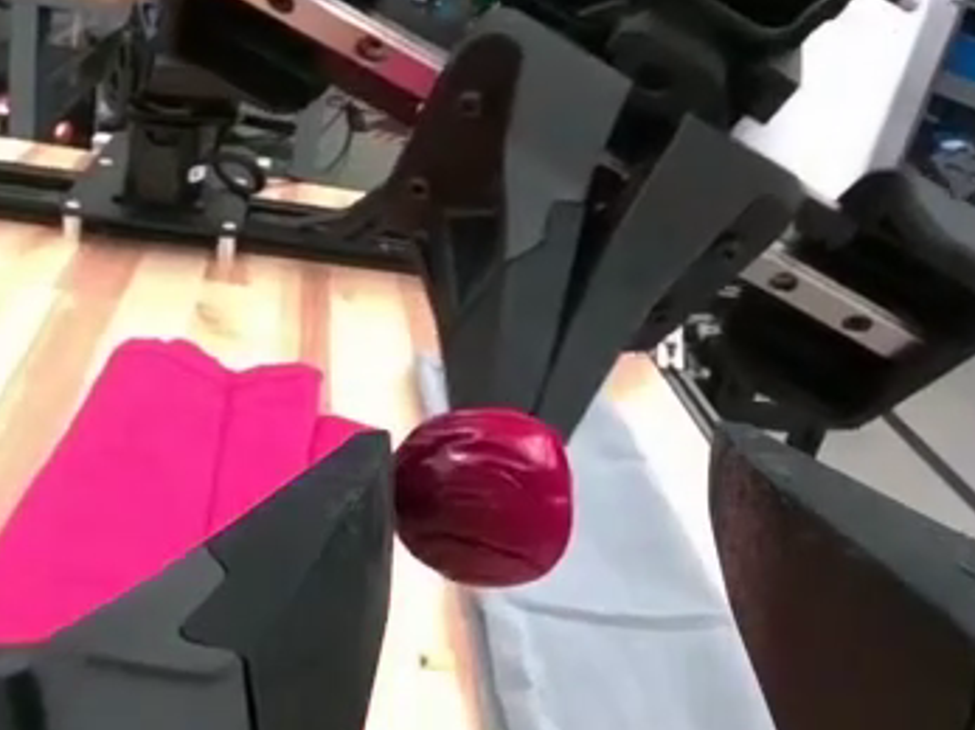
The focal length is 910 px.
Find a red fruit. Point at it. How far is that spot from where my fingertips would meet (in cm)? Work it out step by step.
Where the fingertips would meet: at (549, 468), depth ~ 11.0 cm
Red fruit: at (479, 495), depth ~ 11.1 cm
Forward = object depth - fingertip depth = 11.1 - 11.0 = 0.1 cm
Right of the fingertips ~ -0.8 cm
Down from the fingertips ~ 0.4 cm
Total distance = sqrt(forward**2 + right**2 + down**2) = sqrt(0.1**2 + (-0.8)**2 + 0.4**2) = 0.9 cm
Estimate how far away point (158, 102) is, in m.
0.639
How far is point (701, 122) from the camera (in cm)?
17.0
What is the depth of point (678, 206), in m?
0.166
